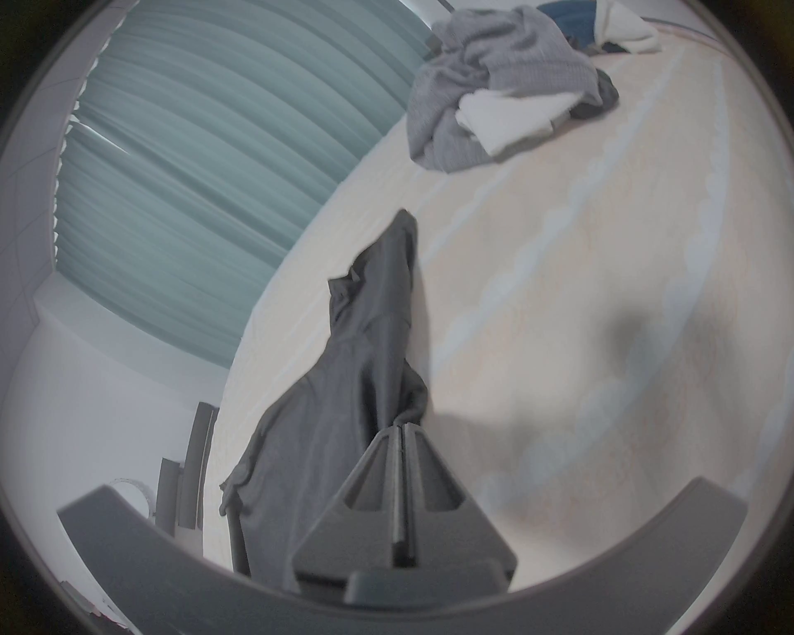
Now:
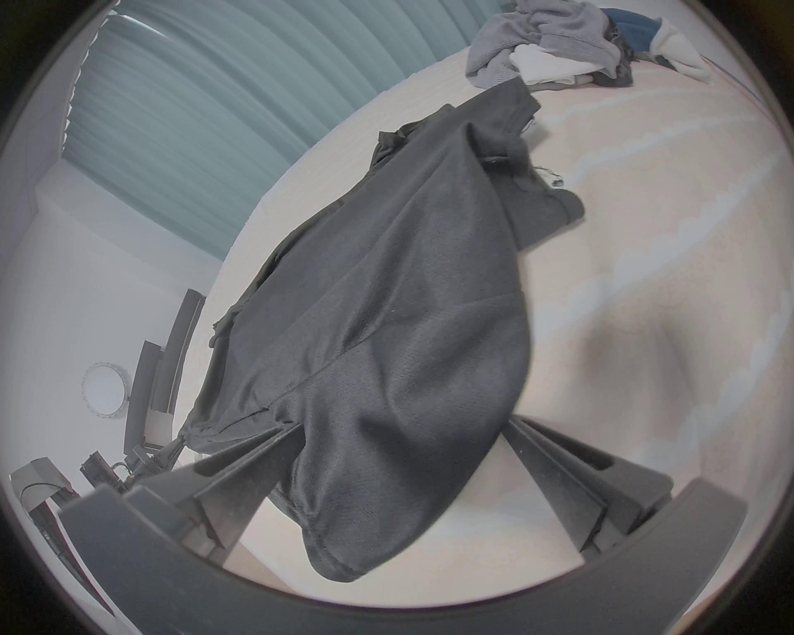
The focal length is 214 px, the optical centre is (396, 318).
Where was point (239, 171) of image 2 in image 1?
[228, 283]
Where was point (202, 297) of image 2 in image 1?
[214, 408]
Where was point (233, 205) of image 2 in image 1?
[229, 316]
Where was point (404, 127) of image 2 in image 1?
[357, 261]
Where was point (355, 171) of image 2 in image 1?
[319, 319]
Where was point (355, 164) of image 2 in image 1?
[319, 306]
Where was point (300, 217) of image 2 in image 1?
[278, 373]
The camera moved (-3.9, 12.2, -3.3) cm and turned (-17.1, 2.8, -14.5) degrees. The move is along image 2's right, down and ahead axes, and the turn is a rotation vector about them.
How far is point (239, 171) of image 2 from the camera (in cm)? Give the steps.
Match in image 1: (228, 283)
Lens distortion: too large to triangulate
Estimated depth ≈ 118.0 cm
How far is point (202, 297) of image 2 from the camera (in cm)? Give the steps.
Match in image 1: (214, 408)
Lens distortion: too large to triangulate
Estimated depth ≈ 174.2 cm
